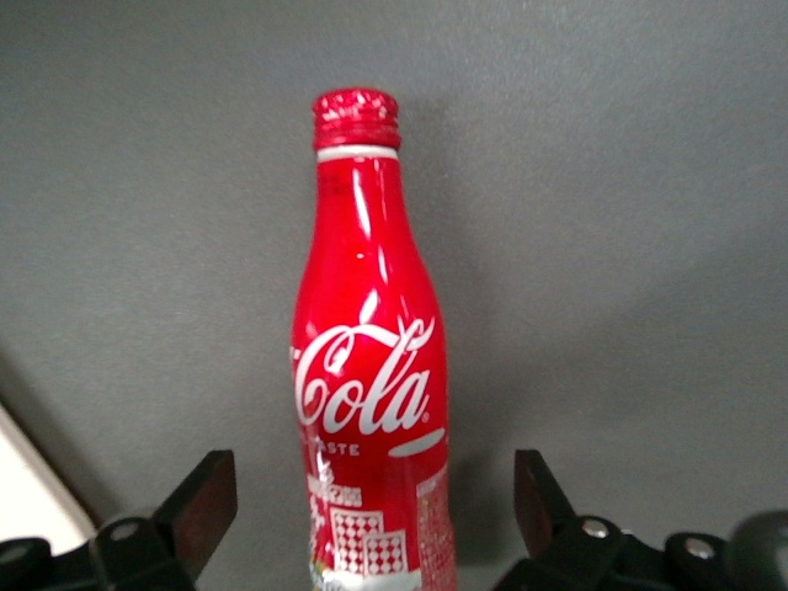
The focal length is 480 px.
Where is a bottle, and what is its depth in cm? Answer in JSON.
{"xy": [367, 351], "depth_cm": 13.6}
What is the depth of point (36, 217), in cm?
19.4
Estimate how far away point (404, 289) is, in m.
0.141
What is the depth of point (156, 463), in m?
0.202
